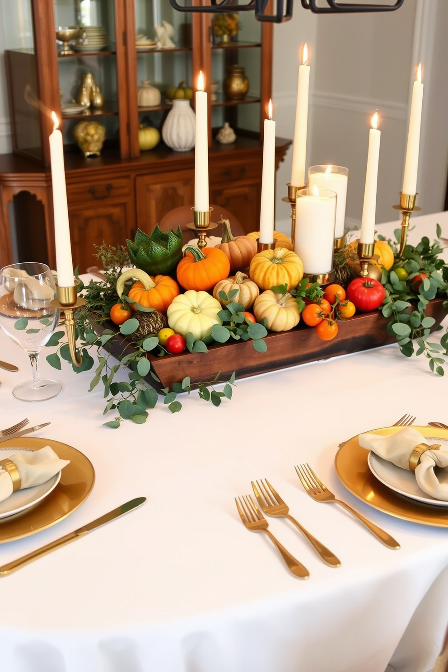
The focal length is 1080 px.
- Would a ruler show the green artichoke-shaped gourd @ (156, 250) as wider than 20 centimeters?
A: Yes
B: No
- B
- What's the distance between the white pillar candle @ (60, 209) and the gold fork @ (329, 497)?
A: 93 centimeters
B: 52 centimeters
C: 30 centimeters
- B
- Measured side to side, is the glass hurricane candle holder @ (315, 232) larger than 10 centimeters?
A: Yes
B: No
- B
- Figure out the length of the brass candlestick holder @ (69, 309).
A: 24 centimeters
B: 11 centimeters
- B
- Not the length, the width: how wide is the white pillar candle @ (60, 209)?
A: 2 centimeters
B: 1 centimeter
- A
